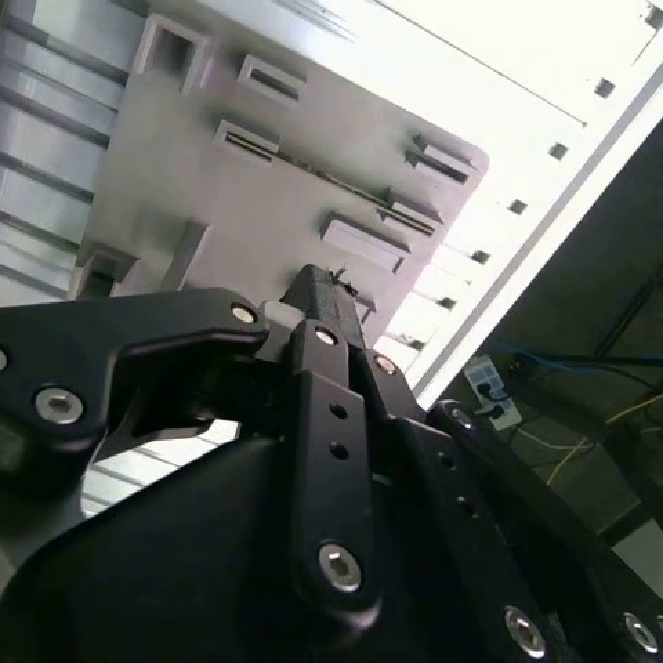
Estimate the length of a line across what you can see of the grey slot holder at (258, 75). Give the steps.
Physical size ≈ 3.5 cm
Edges: (241, 67), (298, 95)
Apparent size = √((298 − 241)² + (95 − 67)²) = 64 px
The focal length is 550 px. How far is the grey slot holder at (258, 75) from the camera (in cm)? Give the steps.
Depth = focal length × physical size / apparent size = 550 × 3.5 / 64 = 30.1 cm
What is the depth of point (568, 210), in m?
0.353
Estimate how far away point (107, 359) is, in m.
0.083
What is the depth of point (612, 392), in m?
1.402
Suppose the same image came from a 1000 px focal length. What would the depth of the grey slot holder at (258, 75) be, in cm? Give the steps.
Depth = focal length × physical size / apparent size = 1000 × 3.5 / 64 = 54.7 cm
